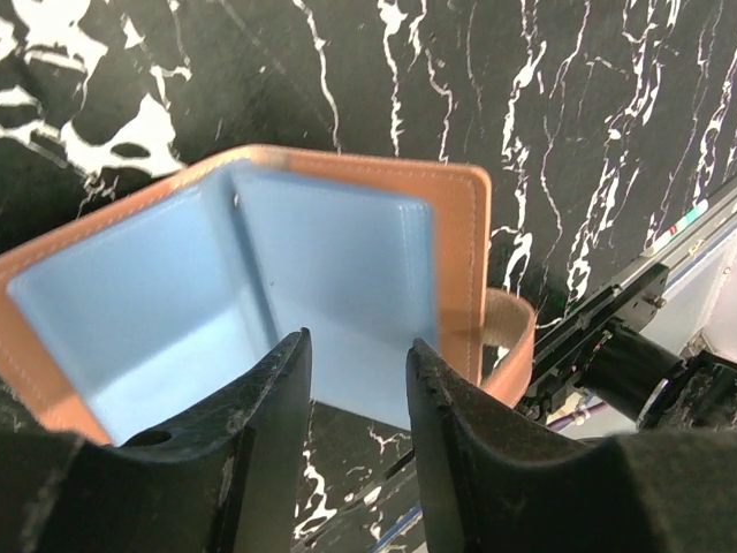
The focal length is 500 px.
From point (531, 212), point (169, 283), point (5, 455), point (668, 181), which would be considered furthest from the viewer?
point (668, 181)

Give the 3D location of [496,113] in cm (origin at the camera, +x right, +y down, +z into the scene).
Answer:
(5.6, -7.1, 21.7)

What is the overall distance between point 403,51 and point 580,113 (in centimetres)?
13.0

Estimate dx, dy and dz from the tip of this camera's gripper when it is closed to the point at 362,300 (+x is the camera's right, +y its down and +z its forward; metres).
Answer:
(0.002, -0.012, 0.008)

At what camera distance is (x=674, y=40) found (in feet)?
0.922

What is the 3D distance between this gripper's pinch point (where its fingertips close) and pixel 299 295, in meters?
0.030

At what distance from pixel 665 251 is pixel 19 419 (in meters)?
0.467

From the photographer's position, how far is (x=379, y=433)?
28.1cm

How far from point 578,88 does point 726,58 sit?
0.169m

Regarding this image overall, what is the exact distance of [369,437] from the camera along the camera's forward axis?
10.85 inches

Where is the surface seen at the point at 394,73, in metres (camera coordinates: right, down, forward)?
(0.009, -0.071, 0.175)

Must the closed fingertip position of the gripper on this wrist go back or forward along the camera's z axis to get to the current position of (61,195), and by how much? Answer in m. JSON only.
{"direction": "back", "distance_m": 0.021}

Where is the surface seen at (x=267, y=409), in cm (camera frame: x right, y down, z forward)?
(-1.8, 2.4, 8.8)

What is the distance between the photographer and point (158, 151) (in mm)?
138

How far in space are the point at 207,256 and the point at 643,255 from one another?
37.1 cm

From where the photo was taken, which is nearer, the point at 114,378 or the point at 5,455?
the point at 5,455

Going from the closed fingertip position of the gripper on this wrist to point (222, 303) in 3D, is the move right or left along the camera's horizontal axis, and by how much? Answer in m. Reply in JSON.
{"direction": "left", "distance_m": 0.046}

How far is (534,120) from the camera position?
0.777ft

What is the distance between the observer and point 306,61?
15.3 cm

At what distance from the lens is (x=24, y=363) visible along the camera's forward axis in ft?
0.441

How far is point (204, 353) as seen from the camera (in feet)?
0.571

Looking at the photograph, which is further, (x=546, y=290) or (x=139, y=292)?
(x=546, y=290)

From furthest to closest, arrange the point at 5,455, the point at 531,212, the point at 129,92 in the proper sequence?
the point at 531,212 → the point at 129,92 → the point at 5,455

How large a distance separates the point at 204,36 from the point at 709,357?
386mm

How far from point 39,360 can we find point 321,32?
0.126m

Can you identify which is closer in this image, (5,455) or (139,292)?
(5,455)

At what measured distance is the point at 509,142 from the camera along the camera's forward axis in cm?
23.2
